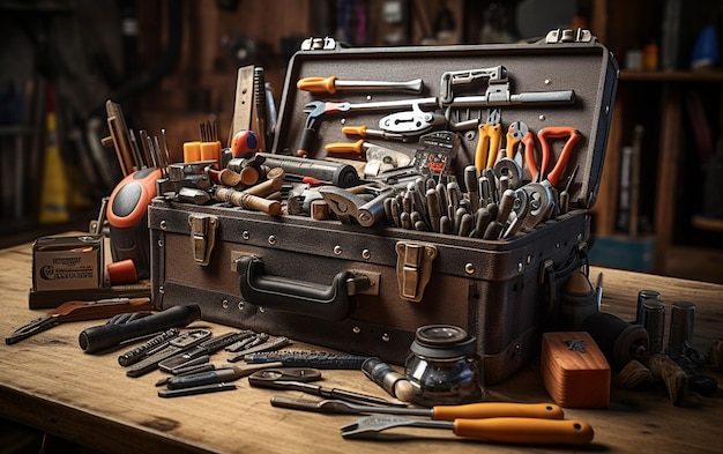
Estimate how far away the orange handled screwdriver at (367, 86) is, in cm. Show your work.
Opposite edges: (296, 85), (424, 85)
Real span across the line of sight: about 30.5 cm
Apparent span = 424 - 296 = 128 px
Focal length: about 790 px
Distance from the camera = focal length * real span / apparent span = 790 * 30.5 / 128 = 188.2 cm
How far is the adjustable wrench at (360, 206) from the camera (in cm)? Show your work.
Opposite edges: (318, 190), (394, 194)
Real span across the line of sight: about 12.8 cm
Apparent span = sqrt((394 - 318)^2 + (194 - 190)^2) = 76 px
Distance from the camera = focal length * real span / apparent span = 790 * 12.8 / 76 = 133.1 cm
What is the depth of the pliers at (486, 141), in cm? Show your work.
Opposite edges: (493, 109), (485, 169)
Real span across the line of sight: about 12.9 cm
Apparent span = sqrt((493 - 485)^2 + (169 - 109)^2) = 61 px
Distance from the camera = focal length * real span / apparent span = 790 * 12.9 / 61 = 167.1 cm
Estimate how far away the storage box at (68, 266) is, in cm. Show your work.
Opposite edges: (32, 263), (105, 263)
Real span across the line of sight: about 14.9 cm
Apparent span = 105 - 32 = 73 px
Distance from the camera = focal length * real span / apparent span = 790 * 14.9 / 73 = 161.2 cm
